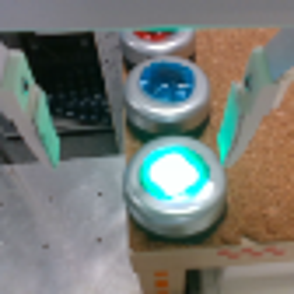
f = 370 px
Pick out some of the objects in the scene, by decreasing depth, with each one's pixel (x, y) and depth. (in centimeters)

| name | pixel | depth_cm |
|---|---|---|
| black keyboard | [68, 68] | 190.4 |
| round silver push light | [138, 47] | 31.6 |
| round silver push light | [162, 92] | 27.9 |
| round silver push light | [173, 187] | 23.0 |

